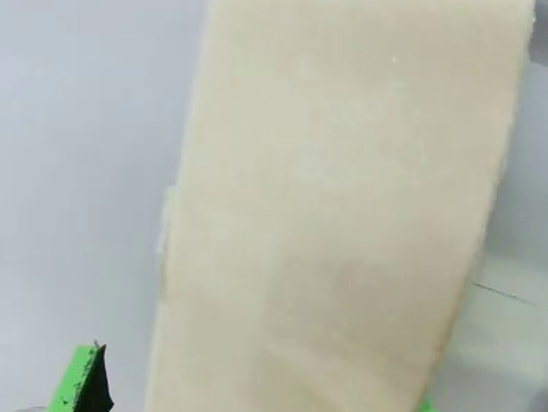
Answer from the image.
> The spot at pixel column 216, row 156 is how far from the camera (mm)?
Around 176mm
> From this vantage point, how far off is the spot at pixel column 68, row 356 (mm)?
Around 369mm
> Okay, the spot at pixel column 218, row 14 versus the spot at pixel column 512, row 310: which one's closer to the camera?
The spot at pixel column 218, row 14
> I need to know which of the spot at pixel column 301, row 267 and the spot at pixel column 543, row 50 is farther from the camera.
The spot at pixel column 543, row 50
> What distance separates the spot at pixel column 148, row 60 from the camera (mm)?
Around 310mm
